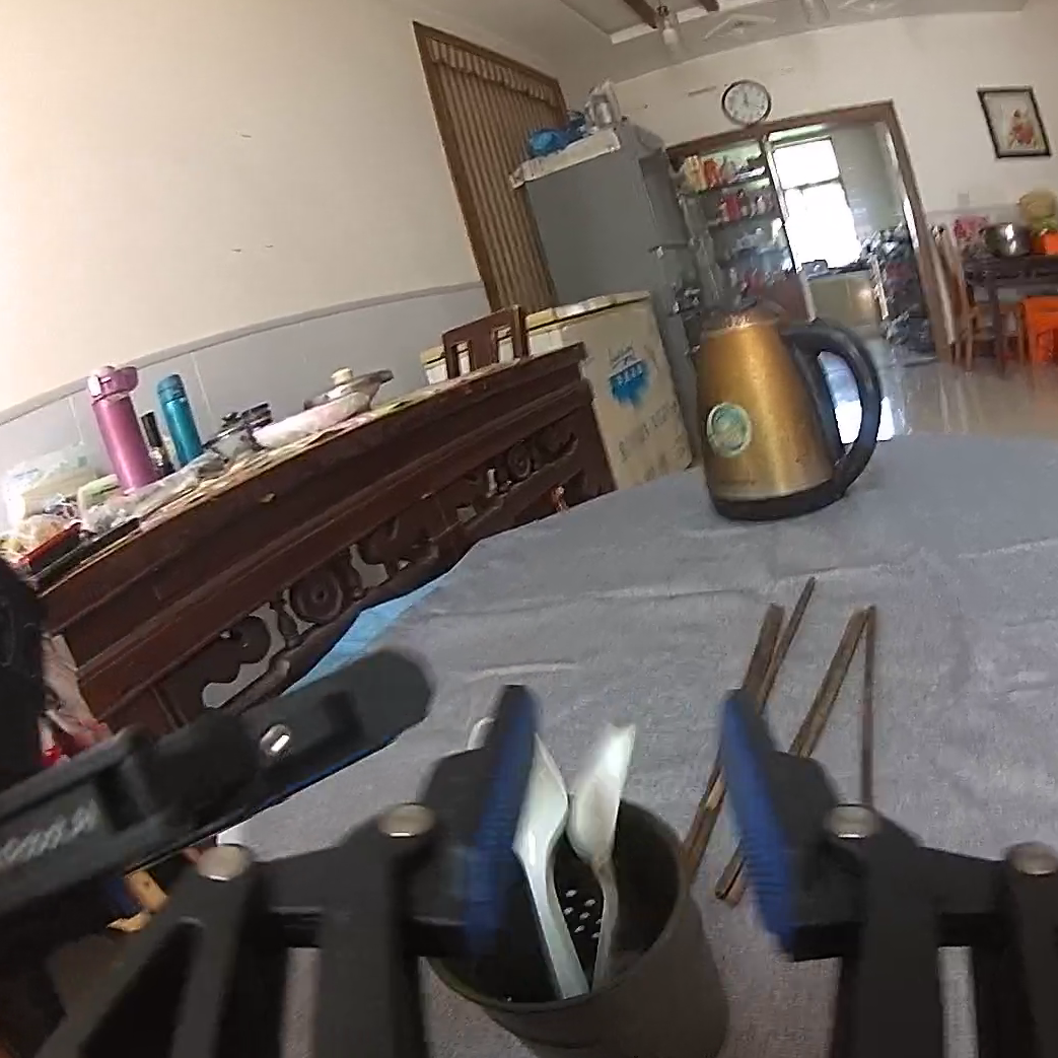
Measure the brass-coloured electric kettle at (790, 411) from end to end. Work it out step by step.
Physical size ≈ 19.2 cm
Opposite edges: (783, 322), (799, 513)
Size in the image = √((799 − 783)² + (513 − 322)²) = 192 px
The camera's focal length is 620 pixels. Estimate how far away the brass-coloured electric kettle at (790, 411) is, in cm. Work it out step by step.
Distance = focal length × physical size / size in the image = 620 × 19.2 / 192 = 62.0 cm
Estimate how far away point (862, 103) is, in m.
3.440
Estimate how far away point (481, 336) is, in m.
1.624
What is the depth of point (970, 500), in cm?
53.1
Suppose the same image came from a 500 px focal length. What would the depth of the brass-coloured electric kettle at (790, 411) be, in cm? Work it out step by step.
Distance = focal length × physical size / size in the image = 500 × 19.2 / 192 = 50.0 cm
